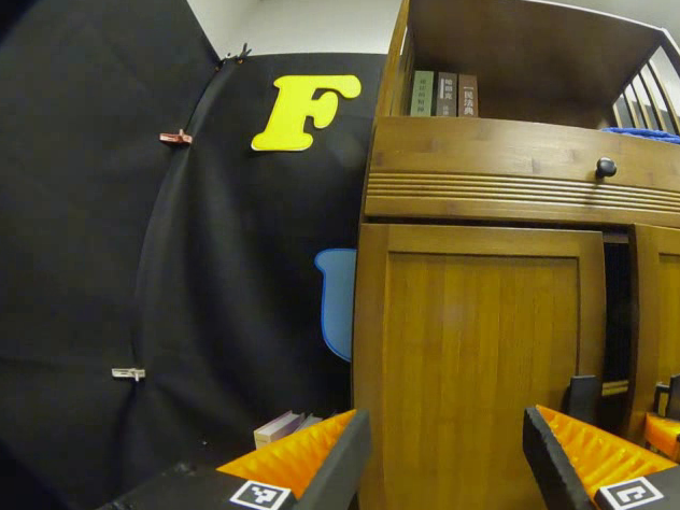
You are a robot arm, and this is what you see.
Operator: farther from camera: the surface at (298, 164) or the surface at (379, 490)?
A: the surface at (298, 164) B: the surface at (379, 490)
Robot: A
Operator: farther from camera: the surface at (404, 152) or the surface at (374, 27)?
A: the surface at (404, 152) B: the surface at (374, 27)
Robot: B
Operator: farther from camera: the surface at (582, 351) or the surface at (543, 164)?
A: the surface at (582, 351) B: the surface at (543, 164)
Robot: B
Operator: The surface at (477, 379) is how far from the camera?
A: 22 centimetres B: 31 centimetres C: 15 centimetres D: 45 centimetres
Robot: B
